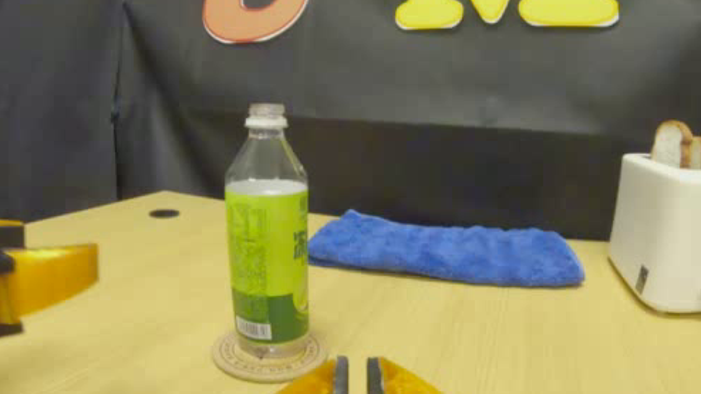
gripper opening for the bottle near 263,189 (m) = 0.054
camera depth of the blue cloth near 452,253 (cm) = 55.2
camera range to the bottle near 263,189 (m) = 0.293
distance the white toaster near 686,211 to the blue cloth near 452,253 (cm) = 29.0
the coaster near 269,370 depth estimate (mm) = 305
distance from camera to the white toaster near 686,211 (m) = 0.354
